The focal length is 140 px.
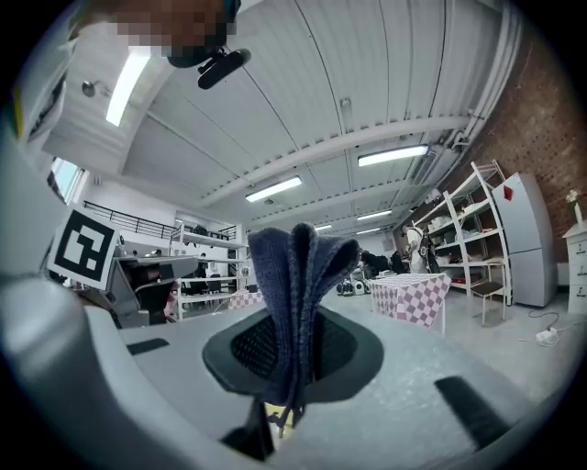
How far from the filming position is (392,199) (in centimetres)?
407.7

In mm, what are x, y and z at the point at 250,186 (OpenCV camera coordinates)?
(-963, -963, 2871)

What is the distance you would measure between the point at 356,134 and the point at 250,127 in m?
1.519

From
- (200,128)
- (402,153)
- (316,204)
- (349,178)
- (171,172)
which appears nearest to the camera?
(200,128)

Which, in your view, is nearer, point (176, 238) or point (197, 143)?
point (197, 143)

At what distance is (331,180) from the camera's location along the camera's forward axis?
298.2 cm

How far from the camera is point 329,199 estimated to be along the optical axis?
3.792m

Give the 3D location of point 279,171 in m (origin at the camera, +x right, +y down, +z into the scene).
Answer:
(-0.268, -1.029, 2.266)

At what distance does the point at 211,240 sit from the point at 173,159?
5.911 feet

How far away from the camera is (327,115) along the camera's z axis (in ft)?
4.908

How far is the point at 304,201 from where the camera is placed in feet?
12.622

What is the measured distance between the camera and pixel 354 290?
420.3cm

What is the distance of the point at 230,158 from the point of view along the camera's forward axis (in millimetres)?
2022

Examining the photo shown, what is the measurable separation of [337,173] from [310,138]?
1.117 metres

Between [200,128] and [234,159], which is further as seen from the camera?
[234,159]

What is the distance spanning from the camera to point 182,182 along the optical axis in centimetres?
226.5

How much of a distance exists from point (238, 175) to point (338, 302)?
4076mm
